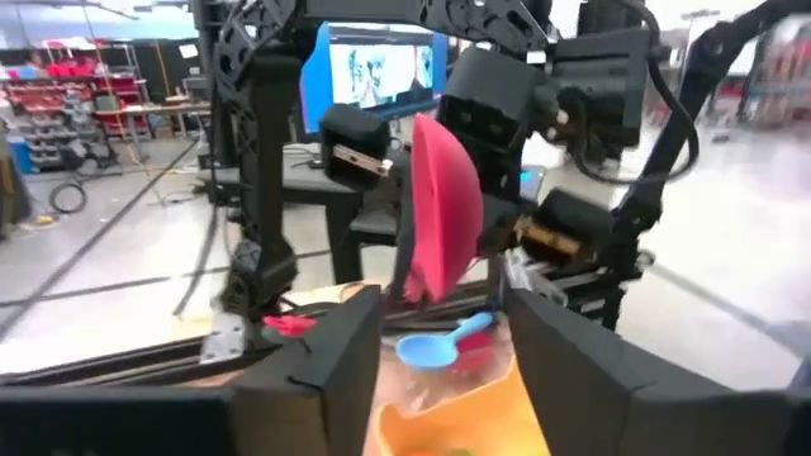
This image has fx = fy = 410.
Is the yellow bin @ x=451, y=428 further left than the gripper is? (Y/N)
N
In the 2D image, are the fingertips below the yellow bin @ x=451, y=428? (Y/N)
N.
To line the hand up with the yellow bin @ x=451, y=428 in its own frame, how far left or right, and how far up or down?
0.034 m to the right / 0.287 m down.
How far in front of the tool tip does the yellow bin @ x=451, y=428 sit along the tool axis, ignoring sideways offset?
Roughly 0.238 m.
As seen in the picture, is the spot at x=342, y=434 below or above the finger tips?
Below.
